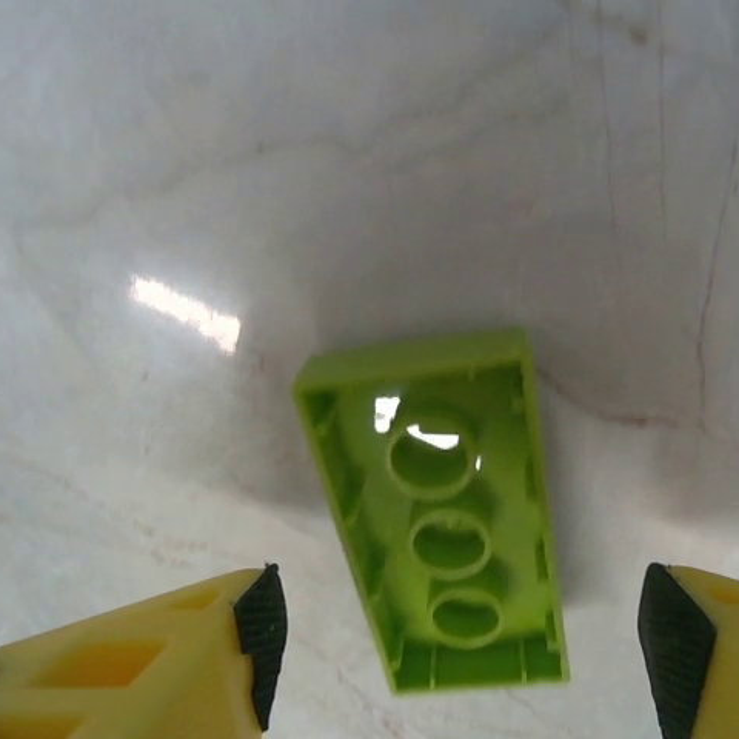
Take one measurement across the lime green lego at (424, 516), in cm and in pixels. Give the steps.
True span ~ 3.2 cm
Endpoints: (337, 527), (545, 503)
Span in pixels = sqrt((545 - 337)**2 + (527 - 503)**2) = 209 px
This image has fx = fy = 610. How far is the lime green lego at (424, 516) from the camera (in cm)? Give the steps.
Distance from the camera = focal length * true span / span in pixels = 610 * 3.2 / 209 = 9.3 cm
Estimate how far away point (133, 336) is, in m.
0.09
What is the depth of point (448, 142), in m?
0.08
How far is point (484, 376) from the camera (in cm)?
8.4
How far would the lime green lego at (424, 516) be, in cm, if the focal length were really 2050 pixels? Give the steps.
Distance from the camera = focal length * true span / span in pixels = 2050 * 3.2 / 209 = 31.4 cm
